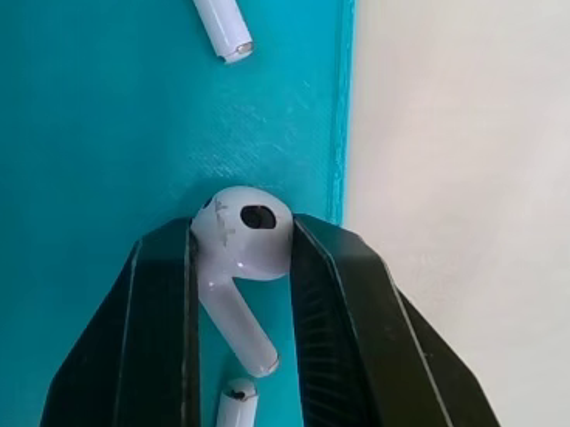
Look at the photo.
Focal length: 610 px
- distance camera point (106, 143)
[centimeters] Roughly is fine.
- I'd estimate 10cm.
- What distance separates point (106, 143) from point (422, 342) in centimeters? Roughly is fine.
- Looks like 6cm.
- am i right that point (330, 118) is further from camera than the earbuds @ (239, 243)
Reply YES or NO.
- YES
